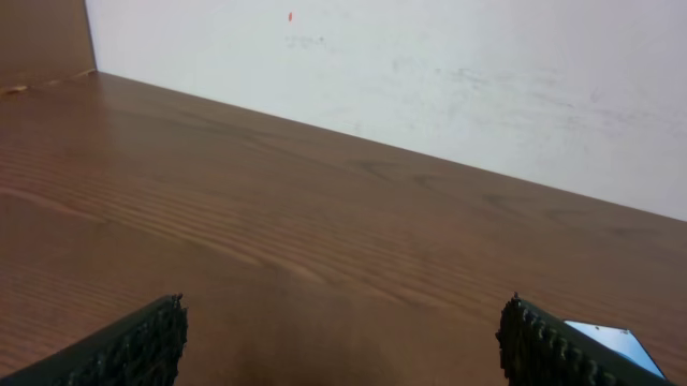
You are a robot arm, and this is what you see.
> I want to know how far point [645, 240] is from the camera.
About 509 millimetres.
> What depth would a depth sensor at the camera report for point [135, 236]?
322 millimetres, roughly.
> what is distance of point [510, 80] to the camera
Point [510, 80] sits about 541 millimetres away.
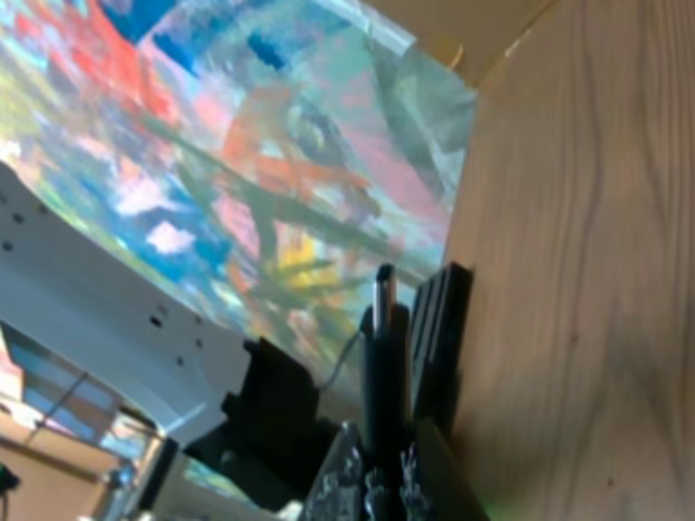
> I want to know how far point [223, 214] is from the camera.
About 1246 millimetres.
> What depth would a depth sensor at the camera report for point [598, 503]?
286 millimetres, roughly.
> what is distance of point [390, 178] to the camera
Point [390, 178] sits about 1021 millimetres away.
